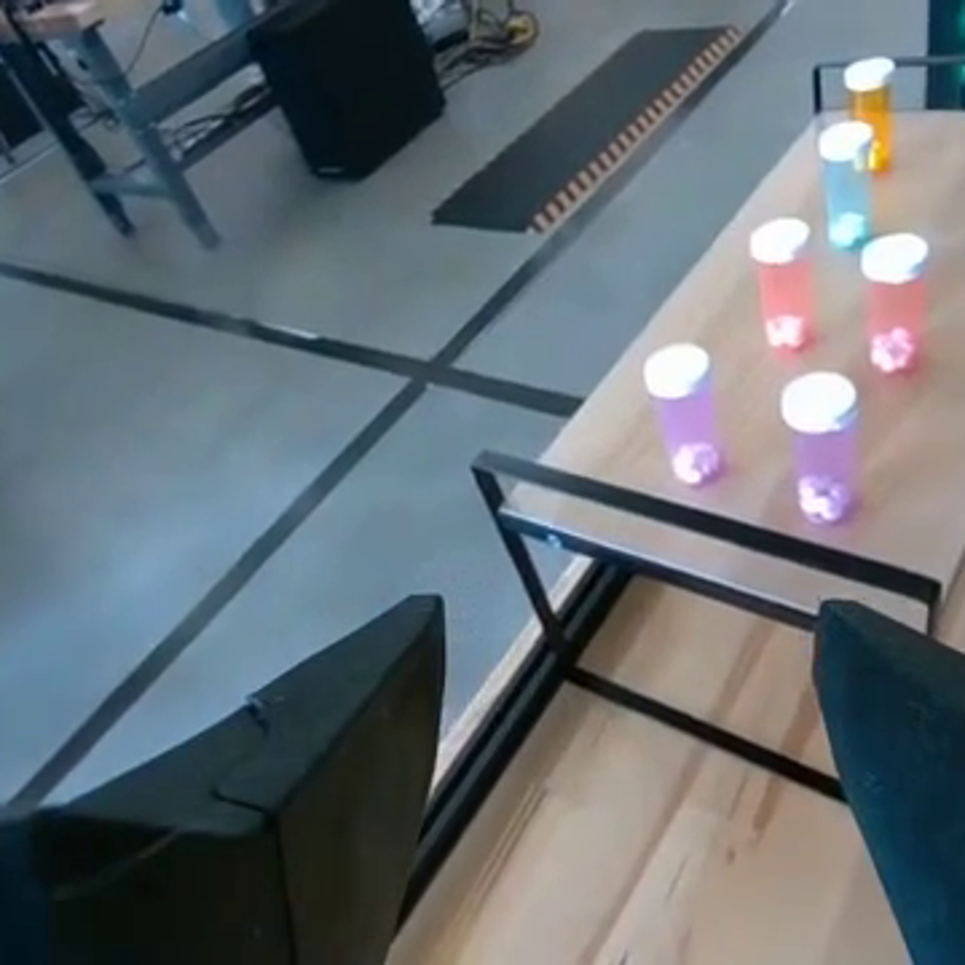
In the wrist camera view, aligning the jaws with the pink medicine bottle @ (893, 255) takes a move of 13.0 cm right and 2.3 cm up.
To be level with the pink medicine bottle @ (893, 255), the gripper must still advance 29.2 cm.
